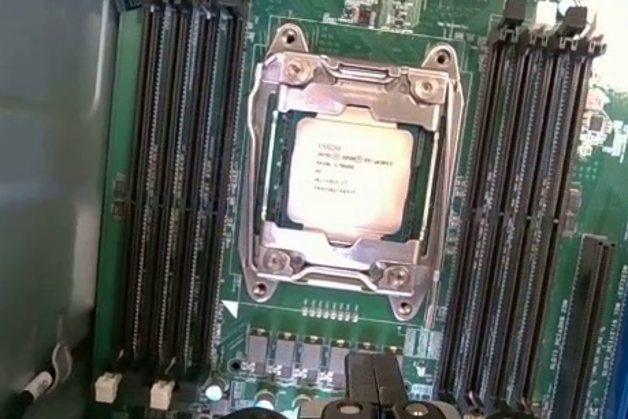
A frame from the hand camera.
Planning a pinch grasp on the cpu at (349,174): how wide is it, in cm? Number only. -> 4.3
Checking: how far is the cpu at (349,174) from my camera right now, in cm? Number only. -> 19.4
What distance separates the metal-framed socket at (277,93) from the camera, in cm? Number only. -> 19.3
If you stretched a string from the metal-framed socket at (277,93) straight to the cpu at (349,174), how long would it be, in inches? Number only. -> 1.5
